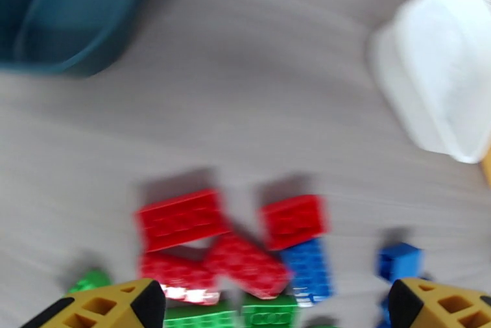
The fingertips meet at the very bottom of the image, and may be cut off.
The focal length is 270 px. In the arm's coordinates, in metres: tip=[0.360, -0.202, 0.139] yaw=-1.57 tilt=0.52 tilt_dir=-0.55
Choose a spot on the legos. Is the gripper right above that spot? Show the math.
Legos: at (181, 219)
Where the gripper would land: (227, 230)
Error right in the image: about -0.033 m
Error up in the image: about 0.009 m
Image right, in the arm's axes = (cos(yaw), sin(yaw)) = (cos(-1.57), sin(-1.57)) = (0.001, -1.000)
Image up, in the arm's axes = (-sin(yaw), cos(yaw)) = (1.000, 0.001)
Move = error right * image right + error up * image up = -0.033 * (0.001, -1.000) + 0.009 * (1.000, 0.001) = (0.009, 0.033) m
Goal = tip + move = (0.360, -0.202) + (0.009, 0.033) = (0.369, -0.169) m
Length of the move = sqrt(0.009^2 + 0.033^2) = 0.034 m
Lined up (within 0.02 m)? 0.034 >= 0.02, so no
